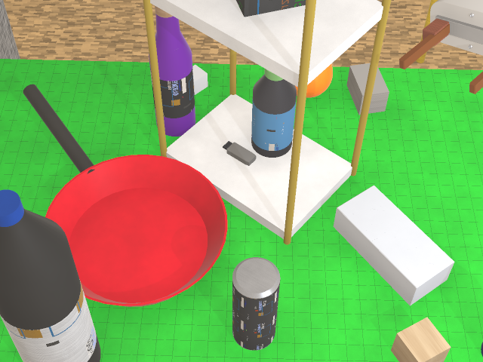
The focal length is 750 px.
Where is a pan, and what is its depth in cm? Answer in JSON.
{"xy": [134, 221], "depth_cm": 103.4}
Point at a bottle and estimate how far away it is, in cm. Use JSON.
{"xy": [174, 75], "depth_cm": 104.1}
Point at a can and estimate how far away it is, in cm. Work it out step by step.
Position in the image: (255, 302)
Endpoints: (232, 303), (277, 303)
Size in pixels = 277 − 232 = 45 px
Real size ≈ 5.0 cm
Distance = focal length × real size ÷ size in pixels = 750 × 5.0 ÷ 45 = 83.3 cm
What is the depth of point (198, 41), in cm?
247.4
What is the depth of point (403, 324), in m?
0.94
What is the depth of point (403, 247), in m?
0.96
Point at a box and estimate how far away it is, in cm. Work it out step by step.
Position in the image: (392, 244)
Endpoints: (350, 199), (435, 287)
Size in pixels = √((435 − 350)² + (287 − 199)²) = 122 px
Real size ≈ 15.8 cm
Distance = focal length × real size ÷ size in pixels = 750 × 15.8 ÷ 122 = 97.1 cm
